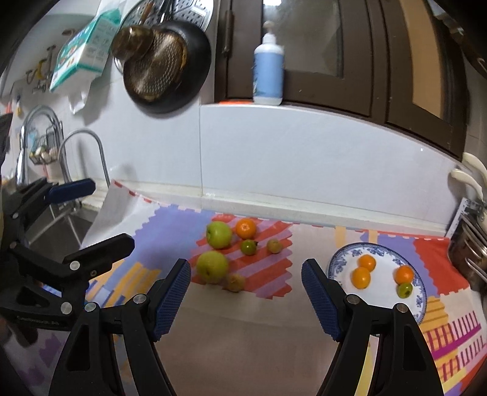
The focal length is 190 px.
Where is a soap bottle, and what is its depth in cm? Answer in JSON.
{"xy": [269, 54], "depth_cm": 25.7}
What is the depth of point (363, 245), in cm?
33.0
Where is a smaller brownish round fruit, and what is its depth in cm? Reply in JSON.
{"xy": [236, 282], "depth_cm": 25.0}
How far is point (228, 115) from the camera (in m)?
0.332
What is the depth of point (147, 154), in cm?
41.0
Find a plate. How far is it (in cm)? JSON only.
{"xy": [381, 293], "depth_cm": 23.5}
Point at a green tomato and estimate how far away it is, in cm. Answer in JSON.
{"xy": [247, 246], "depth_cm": 31.9}
